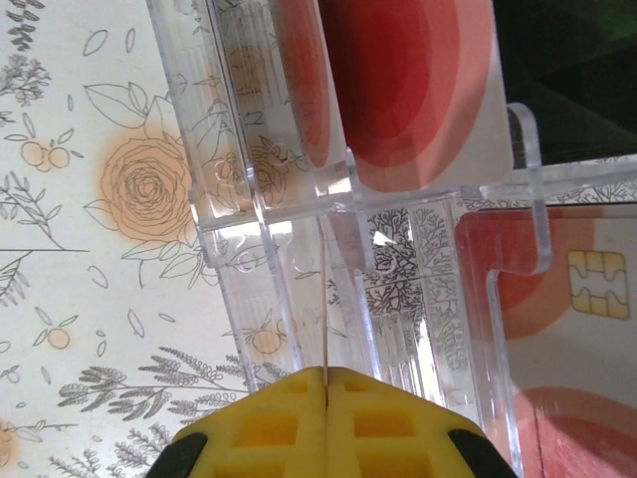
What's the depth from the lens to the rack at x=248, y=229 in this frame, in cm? 15.6 cm
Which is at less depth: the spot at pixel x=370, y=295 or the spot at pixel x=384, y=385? the spot at pixel x=384, y=385
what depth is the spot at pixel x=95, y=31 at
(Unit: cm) 14.4 cm
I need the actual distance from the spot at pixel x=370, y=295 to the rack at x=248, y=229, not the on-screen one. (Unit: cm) 5.6 cm
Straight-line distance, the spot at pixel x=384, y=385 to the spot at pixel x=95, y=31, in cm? 16.0 cm
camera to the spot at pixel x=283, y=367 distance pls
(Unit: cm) 16.5 cm
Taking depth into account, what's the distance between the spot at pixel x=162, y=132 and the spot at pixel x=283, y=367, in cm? 10.7 cm
